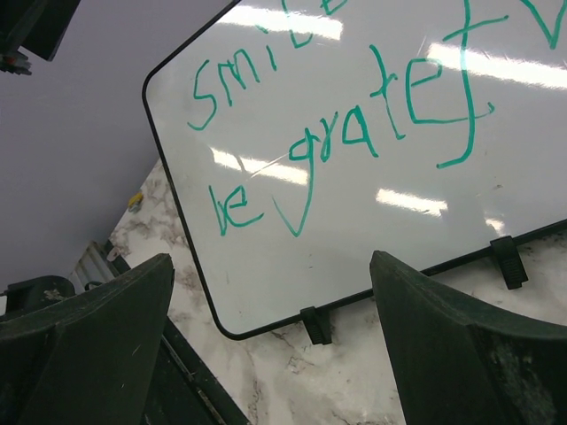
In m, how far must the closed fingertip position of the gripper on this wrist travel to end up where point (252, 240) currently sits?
0.17

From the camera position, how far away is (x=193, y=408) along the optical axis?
0.37 meters

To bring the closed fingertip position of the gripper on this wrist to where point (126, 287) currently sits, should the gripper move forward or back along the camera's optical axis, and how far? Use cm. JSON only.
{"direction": "back", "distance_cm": 4.4}

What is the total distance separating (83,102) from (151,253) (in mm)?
321

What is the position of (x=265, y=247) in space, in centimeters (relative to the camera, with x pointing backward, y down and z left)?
(-31.2, 2.9, 1.8)

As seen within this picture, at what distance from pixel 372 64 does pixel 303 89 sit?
0.06 meters

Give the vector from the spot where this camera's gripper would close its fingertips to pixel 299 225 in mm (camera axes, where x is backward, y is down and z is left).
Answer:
(-148, -10, -18)

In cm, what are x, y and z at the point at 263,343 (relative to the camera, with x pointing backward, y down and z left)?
(-35.2, 13.1, 2.3)

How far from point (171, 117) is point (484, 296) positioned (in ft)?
1.08

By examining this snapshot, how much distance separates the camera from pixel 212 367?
380 millimetres

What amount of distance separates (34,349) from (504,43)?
0.957 ft

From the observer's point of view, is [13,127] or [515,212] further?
[13,127]

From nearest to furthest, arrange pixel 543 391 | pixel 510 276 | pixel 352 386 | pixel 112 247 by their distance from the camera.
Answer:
pixel 543 391
pixel 510 276
pixel 352 386
pixel 112 247

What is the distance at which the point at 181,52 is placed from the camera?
0.36 m

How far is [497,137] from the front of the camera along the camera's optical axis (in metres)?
0.23

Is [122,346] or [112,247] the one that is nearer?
[122,346]

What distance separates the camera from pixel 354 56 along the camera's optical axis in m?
0.28

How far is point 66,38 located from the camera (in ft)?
1.94

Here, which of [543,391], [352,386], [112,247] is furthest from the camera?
[112,247]

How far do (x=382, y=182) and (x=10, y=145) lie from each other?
2.092ft

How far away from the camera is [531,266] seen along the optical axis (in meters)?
0.24

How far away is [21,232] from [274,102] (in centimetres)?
59.2

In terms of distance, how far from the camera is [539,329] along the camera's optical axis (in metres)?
0.06

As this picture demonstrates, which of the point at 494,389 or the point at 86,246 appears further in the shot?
the point at 86,246

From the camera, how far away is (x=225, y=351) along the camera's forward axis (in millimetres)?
378

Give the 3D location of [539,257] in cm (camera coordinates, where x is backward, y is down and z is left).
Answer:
(-24.2, 3.0, -17.8)

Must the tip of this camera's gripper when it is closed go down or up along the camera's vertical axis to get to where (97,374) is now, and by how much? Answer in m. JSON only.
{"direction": "down", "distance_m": 0.021}
